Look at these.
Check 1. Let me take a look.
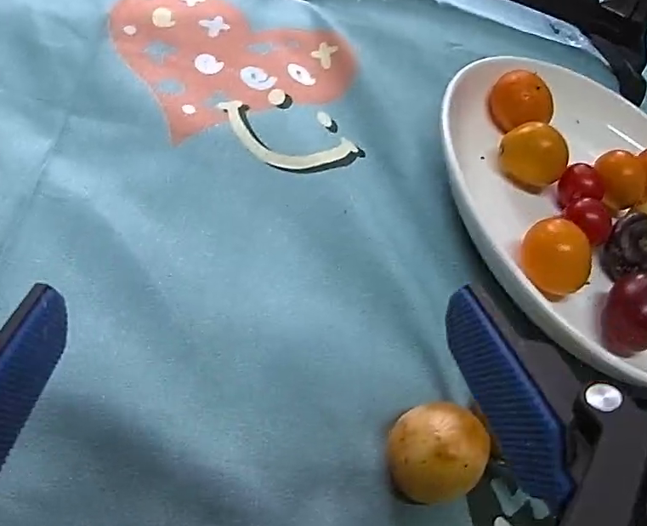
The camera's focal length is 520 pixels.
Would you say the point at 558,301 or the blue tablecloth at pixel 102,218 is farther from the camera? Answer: point at 558,301
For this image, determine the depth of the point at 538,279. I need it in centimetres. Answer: 23.6
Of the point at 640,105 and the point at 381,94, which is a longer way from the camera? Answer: point at 640,105
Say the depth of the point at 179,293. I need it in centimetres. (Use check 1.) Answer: 20.0
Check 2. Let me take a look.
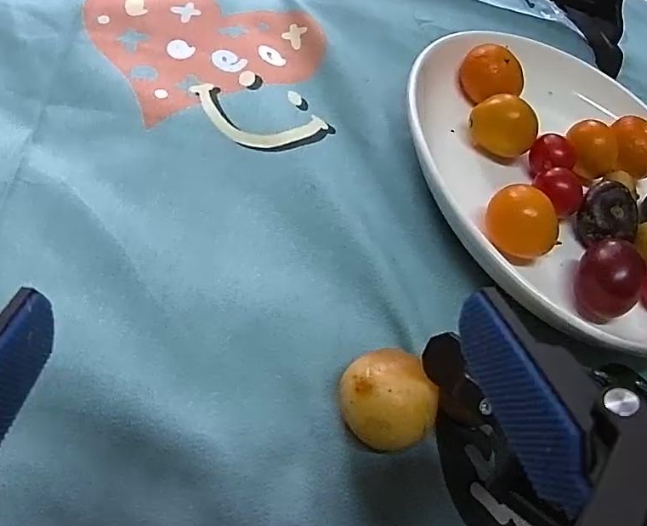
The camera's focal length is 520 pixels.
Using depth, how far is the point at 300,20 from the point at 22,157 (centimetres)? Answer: 20.5
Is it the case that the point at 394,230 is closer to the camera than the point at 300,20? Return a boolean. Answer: True
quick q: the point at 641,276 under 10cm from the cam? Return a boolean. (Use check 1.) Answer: False
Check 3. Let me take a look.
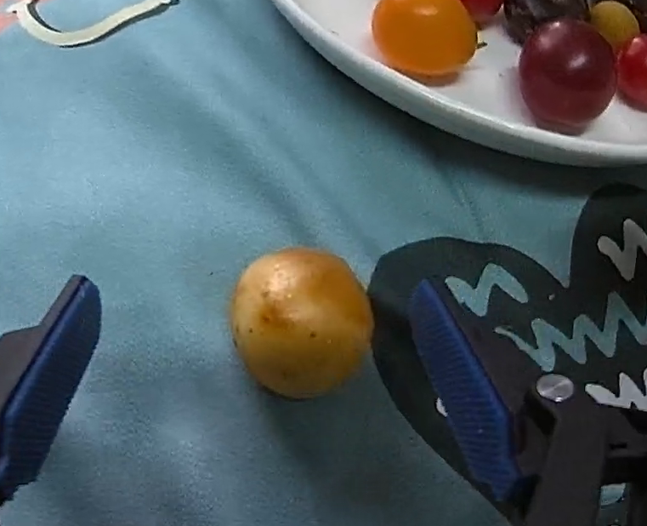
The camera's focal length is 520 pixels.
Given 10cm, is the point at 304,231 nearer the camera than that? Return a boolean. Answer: False
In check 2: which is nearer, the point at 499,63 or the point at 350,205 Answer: point at 350,205
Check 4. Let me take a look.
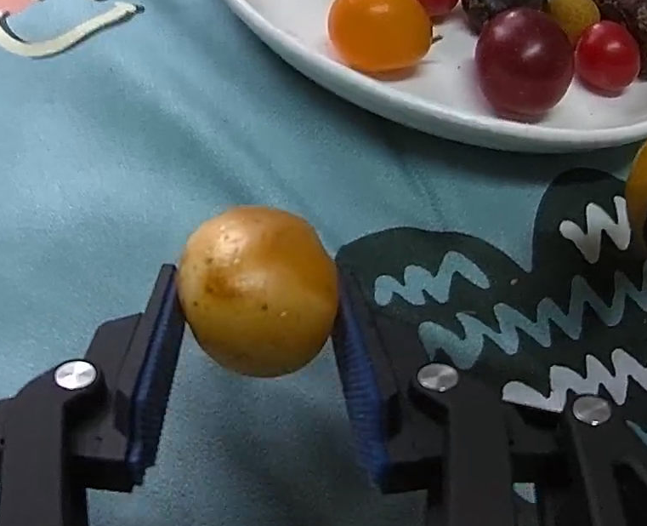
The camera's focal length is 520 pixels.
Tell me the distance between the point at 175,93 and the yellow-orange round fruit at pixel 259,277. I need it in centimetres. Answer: 11.4
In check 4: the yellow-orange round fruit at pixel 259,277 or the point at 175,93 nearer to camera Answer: yellow-orange round fruit at pixel 259,277
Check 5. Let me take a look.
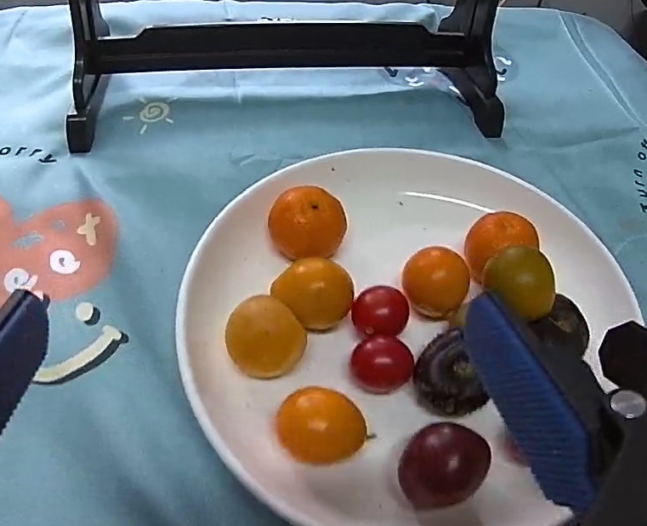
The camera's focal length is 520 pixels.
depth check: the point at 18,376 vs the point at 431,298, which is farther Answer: point at 431,298
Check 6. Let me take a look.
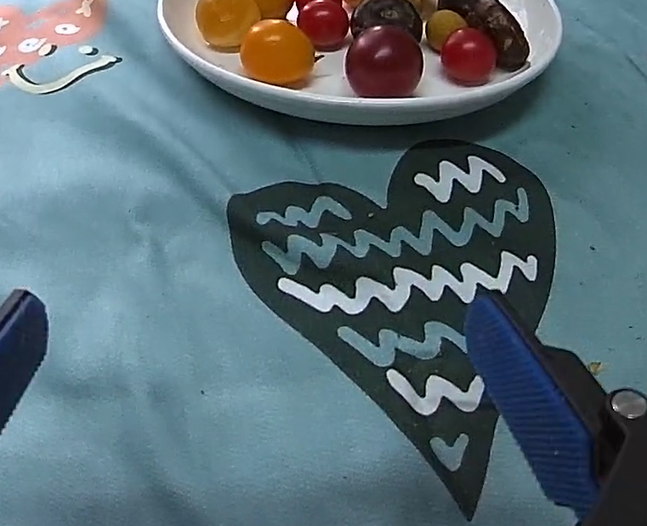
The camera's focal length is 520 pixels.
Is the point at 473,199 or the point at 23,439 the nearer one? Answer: point at 23,439
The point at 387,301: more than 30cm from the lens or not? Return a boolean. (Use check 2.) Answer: False
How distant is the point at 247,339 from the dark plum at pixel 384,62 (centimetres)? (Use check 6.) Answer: 14.2
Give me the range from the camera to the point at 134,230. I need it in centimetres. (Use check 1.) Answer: 20.8
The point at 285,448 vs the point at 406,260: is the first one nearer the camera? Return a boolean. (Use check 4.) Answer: True
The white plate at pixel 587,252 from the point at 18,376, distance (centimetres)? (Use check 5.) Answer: 31.2
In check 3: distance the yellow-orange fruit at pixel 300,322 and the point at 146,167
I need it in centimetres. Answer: 8.3
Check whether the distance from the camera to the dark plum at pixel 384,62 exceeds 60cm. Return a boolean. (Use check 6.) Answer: False
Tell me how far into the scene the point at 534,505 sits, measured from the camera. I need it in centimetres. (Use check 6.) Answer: 15.3
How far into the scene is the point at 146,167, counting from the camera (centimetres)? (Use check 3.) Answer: 16.3
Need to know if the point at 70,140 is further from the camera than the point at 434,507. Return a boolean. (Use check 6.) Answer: True
